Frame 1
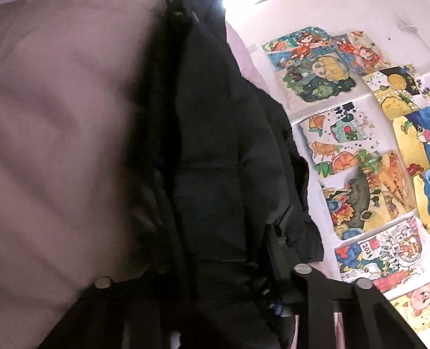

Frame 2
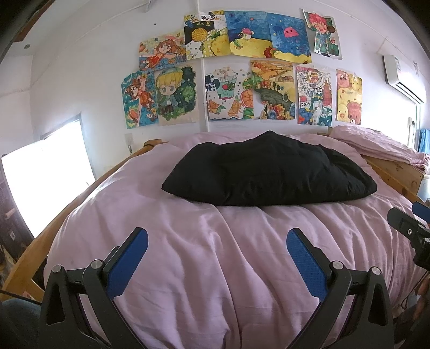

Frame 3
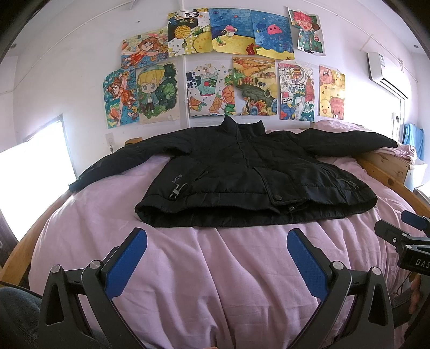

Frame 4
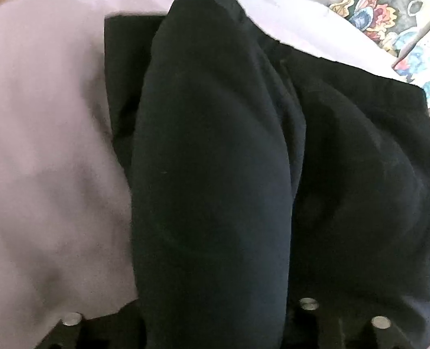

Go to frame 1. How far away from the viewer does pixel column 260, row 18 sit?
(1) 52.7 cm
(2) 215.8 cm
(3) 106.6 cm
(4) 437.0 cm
(3)
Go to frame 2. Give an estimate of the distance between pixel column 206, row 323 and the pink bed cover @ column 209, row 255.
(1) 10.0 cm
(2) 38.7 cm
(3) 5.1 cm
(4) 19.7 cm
(1)
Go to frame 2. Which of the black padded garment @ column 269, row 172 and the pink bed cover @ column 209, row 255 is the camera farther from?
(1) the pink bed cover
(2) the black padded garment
(2)
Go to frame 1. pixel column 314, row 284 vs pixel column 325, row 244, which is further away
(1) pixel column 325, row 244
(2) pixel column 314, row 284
(1)
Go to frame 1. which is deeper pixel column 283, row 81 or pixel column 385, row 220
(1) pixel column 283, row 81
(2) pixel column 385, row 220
(1)
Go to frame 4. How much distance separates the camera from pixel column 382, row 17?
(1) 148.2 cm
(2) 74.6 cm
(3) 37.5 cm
(3)
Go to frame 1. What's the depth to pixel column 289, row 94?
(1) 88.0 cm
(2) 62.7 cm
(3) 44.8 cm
(1)
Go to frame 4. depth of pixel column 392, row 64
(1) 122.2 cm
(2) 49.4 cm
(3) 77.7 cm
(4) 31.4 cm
(2)
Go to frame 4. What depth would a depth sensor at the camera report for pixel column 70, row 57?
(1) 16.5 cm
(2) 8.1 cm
(1)
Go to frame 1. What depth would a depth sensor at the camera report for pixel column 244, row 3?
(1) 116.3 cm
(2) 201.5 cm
(1)
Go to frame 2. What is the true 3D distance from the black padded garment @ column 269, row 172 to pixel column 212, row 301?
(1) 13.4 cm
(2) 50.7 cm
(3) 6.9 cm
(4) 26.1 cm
(4)
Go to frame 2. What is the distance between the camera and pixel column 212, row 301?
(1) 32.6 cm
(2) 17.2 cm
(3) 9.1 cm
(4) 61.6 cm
(2)
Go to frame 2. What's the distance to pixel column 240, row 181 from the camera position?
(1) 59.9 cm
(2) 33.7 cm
(2)
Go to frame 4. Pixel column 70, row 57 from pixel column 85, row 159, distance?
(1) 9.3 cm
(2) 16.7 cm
(1)
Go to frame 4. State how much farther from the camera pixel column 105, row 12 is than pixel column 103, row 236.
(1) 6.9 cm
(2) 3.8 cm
(1)
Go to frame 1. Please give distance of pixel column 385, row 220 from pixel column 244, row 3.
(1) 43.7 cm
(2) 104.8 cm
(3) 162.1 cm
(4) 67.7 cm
(3)
